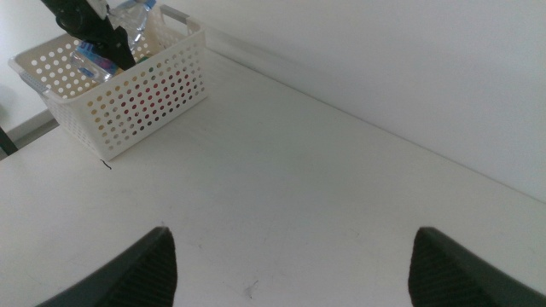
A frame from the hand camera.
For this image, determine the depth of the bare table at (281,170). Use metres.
It's about 0.623 metres away.
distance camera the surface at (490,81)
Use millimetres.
518 millimetres or so.
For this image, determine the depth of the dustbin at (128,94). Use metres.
I'd estimate 0.582 metres.
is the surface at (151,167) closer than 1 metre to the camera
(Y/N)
Y.
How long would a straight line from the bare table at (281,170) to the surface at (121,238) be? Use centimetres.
roughly 25.8 centimetres
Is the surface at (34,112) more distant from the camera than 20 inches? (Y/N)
Y.
